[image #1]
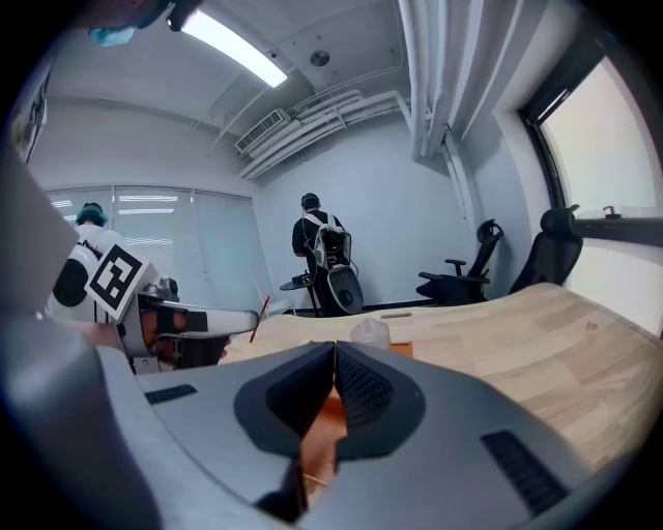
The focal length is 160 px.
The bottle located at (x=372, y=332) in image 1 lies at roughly 0.8 feet from the camera.
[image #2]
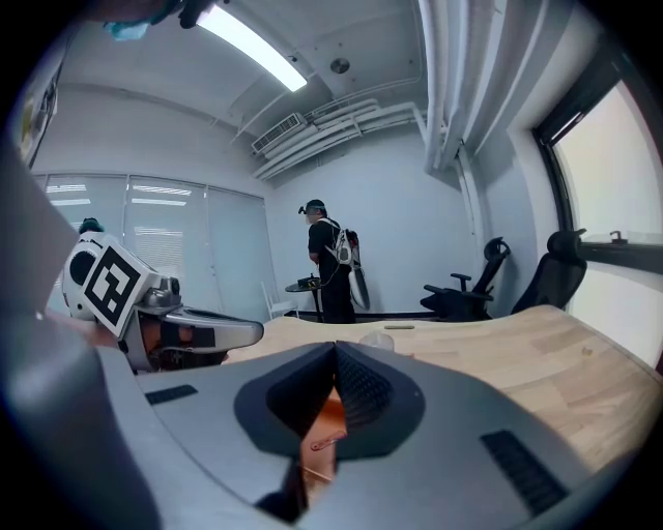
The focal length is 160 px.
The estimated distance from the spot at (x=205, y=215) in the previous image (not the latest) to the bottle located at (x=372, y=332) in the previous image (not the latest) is 8.4 feet.
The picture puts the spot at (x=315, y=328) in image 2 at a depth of 2.2 feet.
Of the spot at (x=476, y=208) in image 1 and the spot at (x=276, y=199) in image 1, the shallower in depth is the spot at (x=476, y=208) in image 1.
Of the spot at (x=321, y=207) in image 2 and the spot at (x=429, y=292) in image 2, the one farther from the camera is the spot at (x=429, y=292) in image 2.
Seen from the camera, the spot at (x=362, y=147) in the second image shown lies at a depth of 6.6 feet.
